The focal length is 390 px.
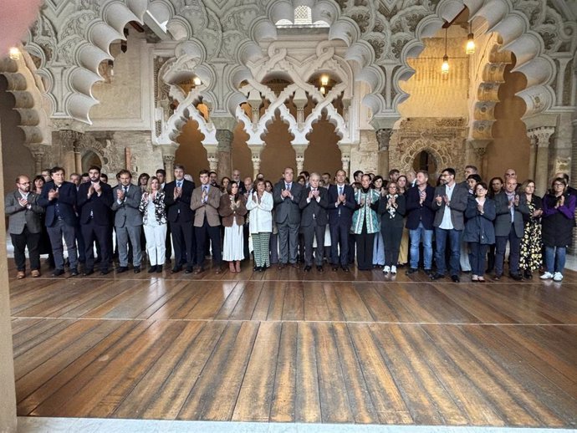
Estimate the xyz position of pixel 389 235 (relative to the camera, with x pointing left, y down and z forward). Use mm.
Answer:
(-1740, 325, 6754)

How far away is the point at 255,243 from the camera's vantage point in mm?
6961

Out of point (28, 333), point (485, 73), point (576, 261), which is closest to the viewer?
point (28, 333)

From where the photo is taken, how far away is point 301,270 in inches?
272

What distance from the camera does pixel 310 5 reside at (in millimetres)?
7969

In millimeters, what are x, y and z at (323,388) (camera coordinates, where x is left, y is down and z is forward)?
(-260, 1288, 2932)

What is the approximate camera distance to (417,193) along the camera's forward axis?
21.6ft

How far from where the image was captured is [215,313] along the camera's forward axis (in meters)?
4.66

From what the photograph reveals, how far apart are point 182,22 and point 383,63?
414 cm

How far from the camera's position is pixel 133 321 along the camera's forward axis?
172 inches

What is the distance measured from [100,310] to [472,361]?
4.13 meters

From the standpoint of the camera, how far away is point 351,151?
1326 cm

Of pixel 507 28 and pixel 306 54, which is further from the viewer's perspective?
pixel 306 54

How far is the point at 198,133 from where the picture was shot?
1839cm

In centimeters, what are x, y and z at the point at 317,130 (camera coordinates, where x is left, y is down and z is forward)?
(-128, -380, 1736)

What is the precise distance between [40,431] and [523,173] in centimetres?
1258

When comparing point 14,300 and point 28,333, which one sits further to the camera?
point 14,300

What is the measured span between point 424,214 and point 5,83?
14553 mm

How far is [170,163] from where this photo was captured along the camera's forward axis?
14.4 m

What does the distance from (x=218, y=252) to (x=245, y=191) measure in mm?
1472

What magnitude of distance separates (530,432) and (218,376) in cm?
216

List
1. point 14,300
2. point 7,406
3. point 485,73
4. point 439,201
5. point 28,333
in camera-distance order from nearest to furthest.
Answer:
1. point 7,406
2. point 28,333
3. point 14,300
4. point 439,201
5. point 485,73

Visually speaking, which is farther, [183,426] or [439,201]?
[439,201]
